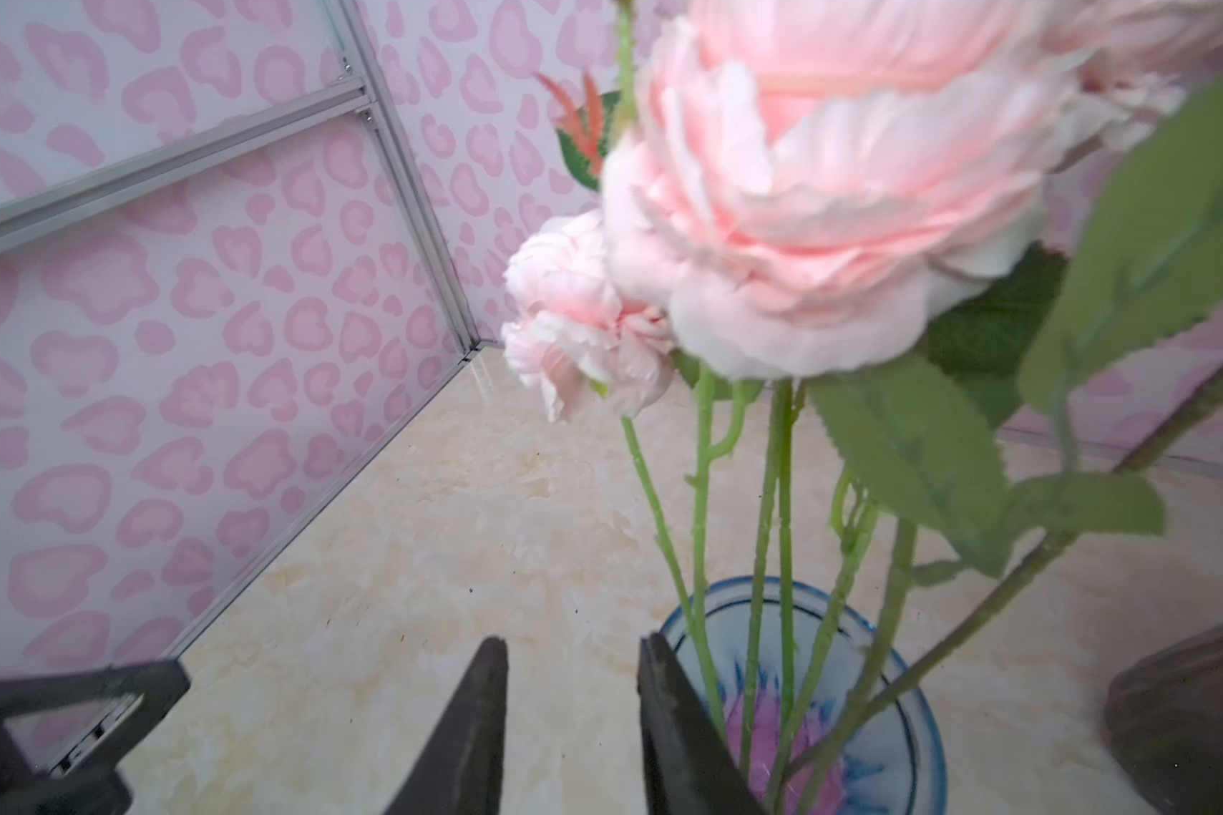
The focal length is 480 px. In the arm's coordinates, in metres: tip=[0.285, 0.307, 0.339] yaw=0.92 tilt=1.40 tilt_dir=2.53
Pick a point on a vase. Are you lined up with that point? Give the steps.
Vase: at (885, 777)
Going straight down, the gripper lands: below the picture
Gap right in the picture ≈ 0.086 m
Gap up in the picture ≈ 0.011 m
Picture right, in the arm's axes = (cos(yaw), sin(yaw)) = (cos(0.92), sin(0.92)) = (0.606, 0.796)
Picture up, in the arm's axes = (-sin(yaw), cos(yaw)) = (-0.796, 0.606)
Move = gap right × picture right + gap up × picture up = 0.086 × (0.606, 0.796) + 0.011 × (-0.796, 0.606) = (0.043, 0.075) m
Target = tip + move = (0.285, 0.307) + (0.043, 0.075) = (0.328, 0.382) m
Length of the move = √(0.043² + 0.075²) = 0.086 m
Lined up (within 0.02 m)? 0.086 ≥ 0.02, so no
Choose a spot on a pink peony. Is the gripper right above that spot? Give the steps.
Pink peony: at (580, 339)
Going straight down, the gripper lands: below the picture
Gap right in the picture ≈ 0.011 m
Gap up in the picture ≈ 0.076 m
Picture right, in the arm's axes = (cos(yaw), sin(yaw)) = (cos(0.92), sin(0.92)) = (0.606, 0.796)
Picture up, in the arm's axes = (-sin(yaw), cos(yaw)) = (-0.796, 0.606)
Move = gap right × picture right + gap up × picture up = 0.011 × (0.606, 0.796) + 0.076 × (-0.796, 0.606) = (-0.054, 0.055) m
Target = tip + move = (0.285, 0.307) + (-0.054, 0.055) = (0.231, 0.362) m
Length of the move = √((-0.054)² + 0.055²) = 0.077 m
Lined up (within 0.02 m)? 0.077 ≥ 0.02, so no
